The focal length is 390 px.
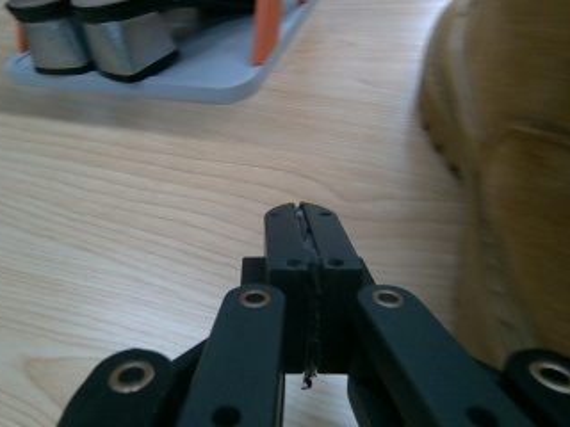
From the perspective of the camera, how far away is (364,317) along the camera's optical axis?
0.07 metres

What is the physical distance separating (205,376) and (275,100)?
0.756ft

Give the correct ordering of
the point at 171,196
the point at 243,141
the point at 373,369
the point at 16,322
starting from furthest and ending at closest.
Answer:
1. the point at 243,141
2. the point at 171,196
3. the point at 16,322
4. the point at 373,369

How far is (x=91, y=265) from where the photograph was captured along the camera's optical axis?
7.25 inches

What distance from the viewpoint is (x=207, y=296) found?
0.549 feet

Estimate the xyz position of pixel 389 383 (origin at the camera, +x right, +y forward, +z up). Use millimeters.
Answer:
(16, 60, -26)

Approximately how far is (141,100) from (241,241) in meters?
0.16

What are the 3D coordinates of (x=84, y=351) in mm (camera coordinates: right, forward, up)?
(-83, 155, -57)

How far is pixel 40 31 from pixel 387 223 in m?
0.28

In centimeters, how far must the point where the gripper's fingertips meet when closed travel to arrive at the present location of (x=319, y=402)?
6.4

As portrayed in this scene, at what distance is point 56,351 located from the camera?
0.16 metres

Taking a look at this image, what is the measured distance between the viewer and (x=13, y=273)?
0.19 metres

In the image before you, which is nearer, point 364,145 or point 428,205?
point 428,205

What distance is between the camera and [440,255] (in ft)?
0.56

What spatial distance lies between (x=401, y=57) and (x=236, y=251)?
0.631ft

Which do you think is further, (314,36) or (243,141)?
(314,36)

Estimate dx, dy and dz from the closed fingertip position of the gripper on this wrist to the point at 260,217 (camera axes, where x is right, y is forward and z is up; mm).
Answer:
(-15, 81, 4)

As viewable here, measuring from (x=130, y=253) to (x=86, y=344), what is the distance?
0.152ft

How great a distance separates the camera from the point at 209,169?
0.727ft

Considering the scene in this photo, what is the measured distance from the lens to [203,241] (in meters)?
0.19

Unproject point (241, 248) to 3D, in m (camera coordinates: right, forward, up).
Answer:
(-0.021, 0.182, -0.016)

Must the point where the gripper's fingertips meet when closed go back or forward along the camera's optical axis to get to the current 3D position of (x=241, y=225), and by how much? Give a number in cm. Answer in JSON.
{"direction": "forward", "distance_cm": 7.9}

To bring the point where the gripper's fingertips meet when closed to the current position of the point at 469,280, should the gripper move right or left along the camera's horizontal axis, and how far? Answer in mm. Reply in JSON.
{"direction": "right", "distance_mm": 67}

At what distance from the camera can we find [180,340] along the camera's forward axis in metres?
0.15

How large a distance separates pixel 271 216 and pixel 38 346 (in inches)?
5.00

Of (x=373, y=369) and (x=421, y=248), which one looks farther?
(x=421, y=248)

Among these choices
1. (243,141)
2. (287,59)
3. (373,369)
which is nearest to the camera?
(373,369)
